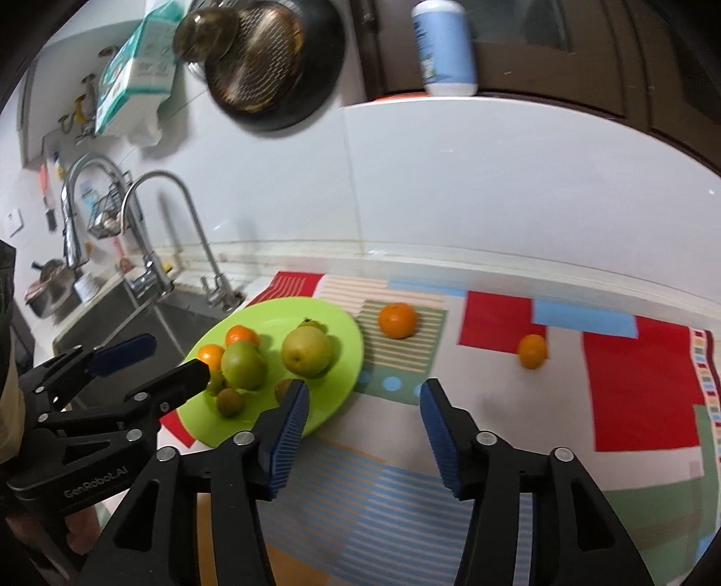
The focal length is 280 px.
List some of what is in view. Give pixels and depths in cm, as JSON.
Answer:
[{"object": "green plate", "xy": [338, 361], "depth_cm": 27.0}]

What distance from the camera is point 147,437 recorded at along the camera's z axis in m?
0.073

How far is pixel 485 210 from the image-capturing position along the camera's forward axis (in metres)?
0.285

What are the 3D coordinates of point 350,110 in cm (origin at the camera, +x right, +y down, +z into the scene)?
(-1.6, -23.4, 26.5)

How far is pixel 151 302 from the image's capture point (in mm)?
526

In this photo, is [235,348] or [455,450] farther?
[235,348]

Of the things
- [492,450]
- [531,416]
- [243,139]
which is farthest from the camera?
[243,139]

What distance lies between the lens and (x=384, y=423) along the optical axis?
224mm

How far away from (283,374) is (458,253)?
251 mm

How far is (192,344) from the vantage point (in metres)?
0.380

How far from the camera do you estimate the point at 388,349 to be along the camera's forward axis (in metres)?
0.293

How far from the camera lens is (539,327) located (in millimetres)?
272

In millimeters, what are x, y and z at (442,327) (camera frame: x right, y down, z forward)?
(88, 20, 304)

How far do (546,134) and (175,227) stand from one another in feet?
2.387

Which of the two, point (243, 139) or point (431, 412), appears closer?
point (431, 412)

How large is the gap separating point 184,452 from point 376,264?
329 millimetres

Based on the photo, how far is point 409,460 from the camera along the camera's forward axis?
0.193 metres

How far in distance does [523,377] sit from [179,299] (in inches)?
24.46
